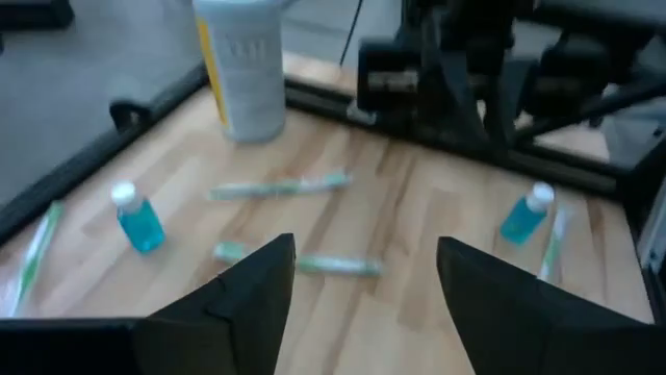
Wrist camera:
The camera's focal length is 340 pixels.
Should the operator aim the camera further left or right to push the white cap at (x=542, y=194) out of the frame sooner?
Options: left | right
=> left
On a slide of this picture viewed from its printed side, which way from the white cap at (x=542, y=194) is the blue bottle at (x=137, y=218), left or right?
Options: left | right
=> left
If the image gets a direction arrow showing which way the gripper must move to reach the blue bottle at (x=137, y=218), does it point left or right?
Options: left | right
=> left
